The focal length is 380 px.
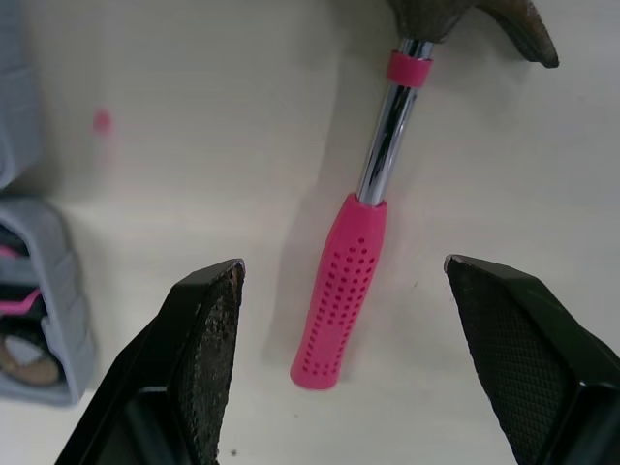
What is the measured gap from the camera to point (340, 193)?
142 mm

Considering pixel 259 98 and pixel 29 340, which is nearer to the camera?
pixel 259 98

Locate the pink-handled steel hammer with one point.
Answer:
(340, 292)

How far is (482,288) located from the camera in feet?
0.28

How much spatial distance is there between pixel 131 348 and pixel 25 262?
0.428ft

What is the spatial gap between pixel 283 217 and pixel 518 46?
95 millimetres

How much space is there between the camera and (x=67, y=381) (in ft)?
0.64

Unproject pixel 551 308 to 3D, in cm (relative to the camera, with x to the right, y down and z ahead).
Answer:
(4.4, 1.4, 6.9)

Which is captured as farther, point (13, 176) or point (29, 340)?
point (29, 340)

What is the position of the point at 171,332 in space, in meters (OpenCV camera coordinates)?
(-0.024, 0.017, 0.065)

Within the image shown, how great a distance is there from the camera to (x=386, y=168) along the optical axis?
0.12 meters

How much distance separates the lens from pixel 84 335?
0.620 feet

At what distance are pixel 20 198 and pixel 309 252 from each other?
0.374 feet

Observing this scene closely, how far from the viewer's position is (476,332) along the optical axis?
90 mm

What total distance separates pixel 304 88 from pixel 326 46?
0.047 ft

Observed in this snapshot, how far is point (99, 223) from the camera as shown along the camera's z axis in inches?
6.26

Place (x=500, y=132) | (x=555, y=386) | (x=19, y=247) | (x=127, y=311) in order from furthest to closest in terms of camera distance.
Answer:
(x=127, y=311), (x=19, y=247), (x=500, y=132), (x=555, y=386)

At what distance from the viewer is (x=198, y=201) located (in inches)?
5.88
